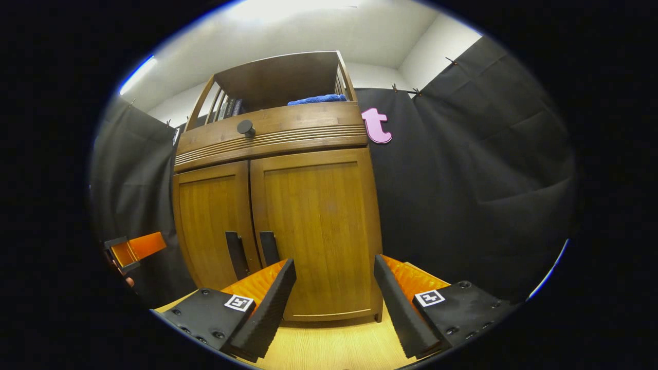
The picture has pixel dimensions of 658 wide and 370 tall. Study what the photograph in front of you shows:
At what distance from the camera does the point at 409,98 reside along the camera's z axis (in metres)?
1.04

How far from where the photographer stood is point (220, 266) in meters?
0.31

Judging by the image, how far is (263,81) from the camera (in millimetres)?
595

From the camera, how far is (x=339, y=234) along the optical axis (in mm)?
335

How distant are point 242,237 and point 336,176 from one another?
26.8cm

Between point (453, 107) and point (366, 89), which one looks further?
point (366, 89)

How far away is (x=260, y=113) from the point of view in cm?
38.2

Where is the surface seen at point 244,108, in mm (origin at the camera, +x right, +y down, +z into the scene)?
(-469, -500, 714)

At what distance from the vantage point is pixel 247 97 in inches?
26.88

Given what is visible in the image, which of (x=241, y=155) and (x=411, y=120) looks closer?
(x=241, y=155)

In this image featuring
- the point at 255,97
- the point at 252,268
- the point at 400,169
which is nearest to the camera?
the point at 252,268

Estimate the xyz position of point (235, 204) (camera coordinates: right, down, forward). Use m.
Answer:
(-0.218, 0.040, 0.335)

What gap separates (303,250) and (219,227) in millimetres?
215

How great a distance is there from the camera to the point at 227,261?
12.47 inches

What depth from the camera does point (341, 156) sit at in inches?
13.96

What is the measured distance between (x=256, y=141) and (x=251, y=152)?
3.6cm

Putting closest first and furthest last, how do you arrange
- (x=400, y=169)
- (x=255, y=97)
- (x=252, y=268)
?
1. (x=252, y=268)
2. (x=255, y=97)
3. (x=400, y=169)

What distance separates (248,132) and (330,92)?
617mm

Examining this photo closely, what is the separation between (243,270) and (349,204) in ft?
0.95

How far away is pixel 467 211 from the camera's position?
75.5 cm

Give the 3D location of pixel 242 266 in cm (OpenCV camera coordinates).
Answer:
(-18.9, 19.0, 28.5)

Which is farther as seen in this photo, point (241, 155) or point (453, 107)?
point (453, 107)

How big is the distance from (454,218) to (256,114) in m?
1.22
